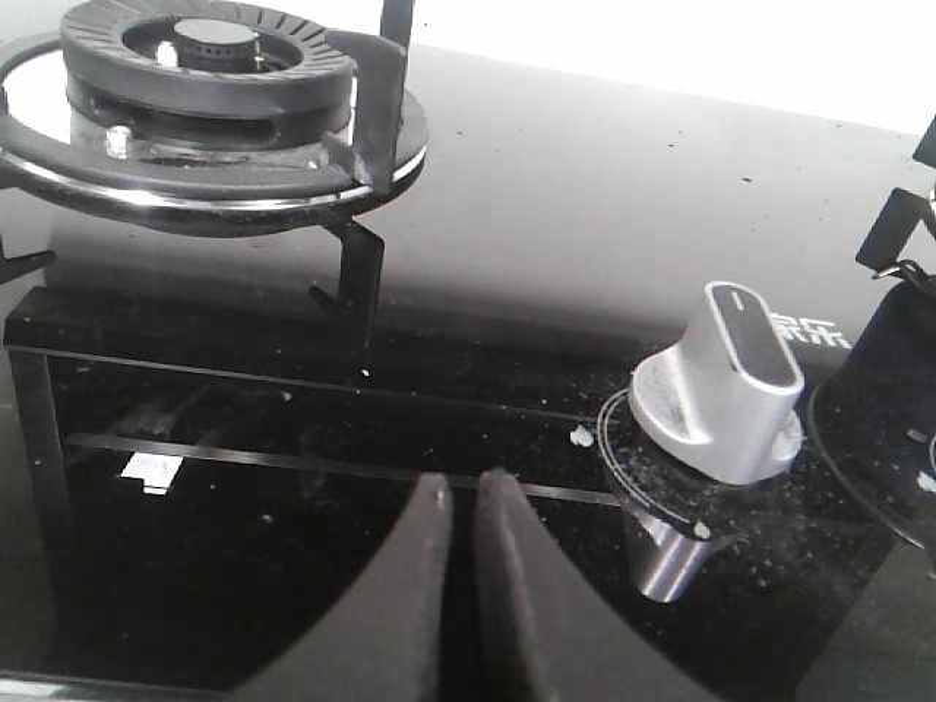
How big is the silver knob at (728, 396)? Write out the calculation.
Physical size ≈ 3.7 cm
Edges: (678, 457), (779, 338)
Size in pixels = √((779 - 678)² + (457 - 338)²) = 156 px
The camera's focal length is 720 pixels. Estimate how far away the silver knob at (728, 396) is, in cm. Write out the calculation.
Depth = focal length × physical size / size in pixels = 720 × 3.7 / 156 = 17.1 cm
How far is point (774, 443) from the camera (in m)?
0.172
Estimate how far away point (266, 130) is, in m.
0.288
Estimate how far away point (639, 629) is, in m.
0.149
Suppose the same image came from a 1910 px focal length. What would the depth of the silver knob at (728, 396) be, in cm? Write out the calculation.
Depth = focal length × physical size / size in pixels = 1910 × 3.7 / 156 = 45.3 cm
